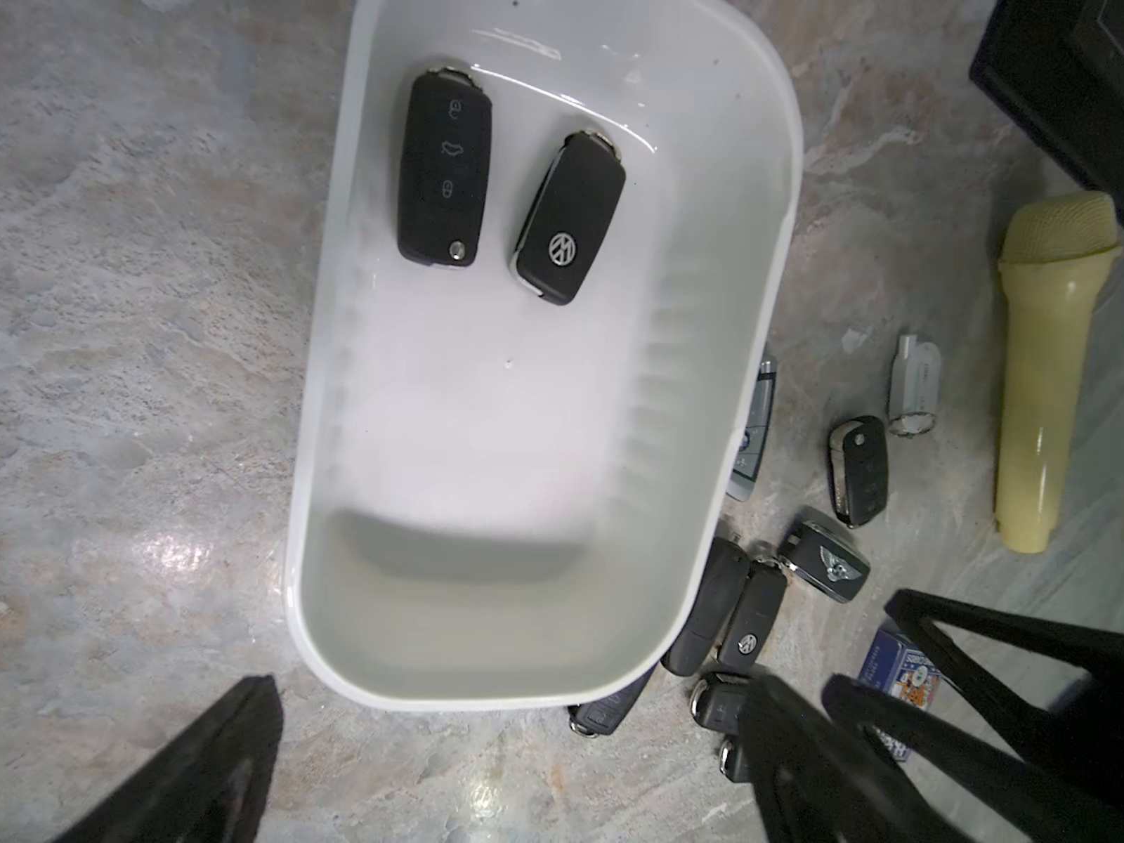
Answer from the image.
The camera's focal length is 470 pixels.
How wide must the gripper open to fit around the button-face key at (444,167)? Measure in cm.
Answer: 3.5cm
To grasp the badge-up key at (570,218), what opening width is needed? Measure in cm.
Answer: 3.4cm
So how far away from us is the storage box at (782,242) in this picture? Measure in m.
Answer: 0.179m
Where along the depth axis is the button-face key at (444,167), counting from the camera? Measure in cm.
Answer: 18.3cm
